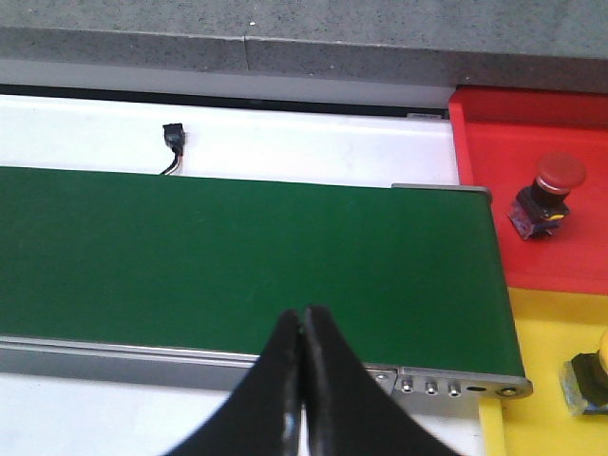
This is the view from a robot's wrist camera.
To line up with the red button, the gripper must shift right.
To grasp the yellow tray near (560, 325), the jaws have to slide right.
The remaining forward travel before the fingers are even with the red button is 266 millimeters.
To reach the small black connector near (174, 130), the hand has to go left.
